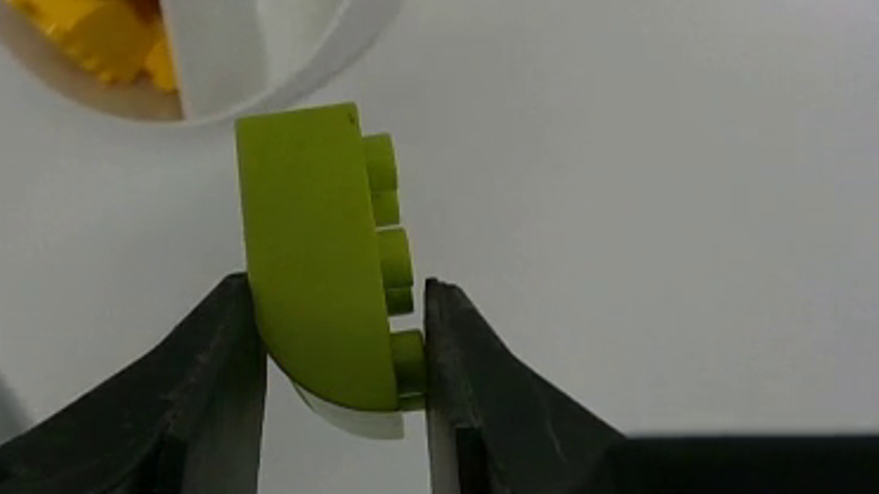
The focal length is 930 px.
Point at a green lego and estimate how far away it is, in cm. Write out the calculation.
Location: (329, 277)
Endpoints: (307, 109), (349, 408)
Size in the image = sqrt((349 - 307)**2 + (408 - 109)**2) = 302 px
True size ~ 4.4 cm
Depth = focal length * true size / size in the image = 930 * 4.4 / 302 = 13.5 cm
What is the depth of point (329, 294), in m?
0.134
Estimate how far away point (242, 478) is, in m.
0.107
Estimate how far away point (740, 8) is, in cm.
32.7
